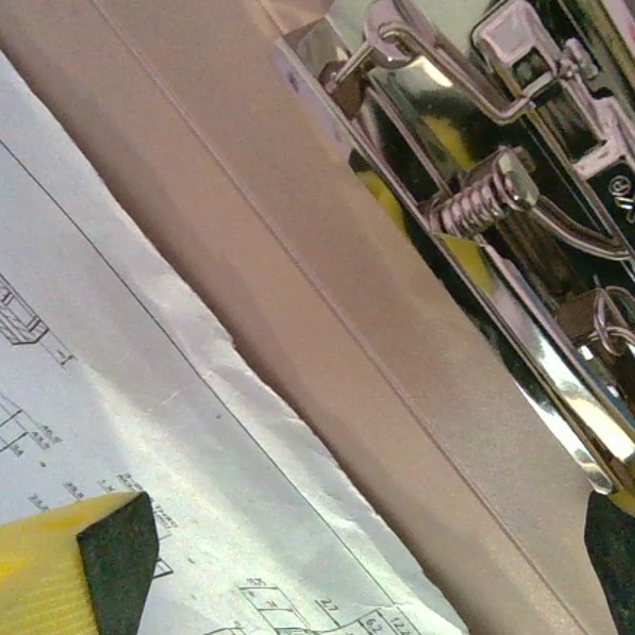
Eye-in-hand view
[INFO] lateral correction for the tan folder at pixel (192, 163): Left.
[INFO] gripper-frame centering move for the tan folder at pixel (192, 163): Left by 1.2 inches, up by 2.1 inches.
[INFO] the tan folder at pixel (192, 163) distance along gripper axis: 0.8 inches.
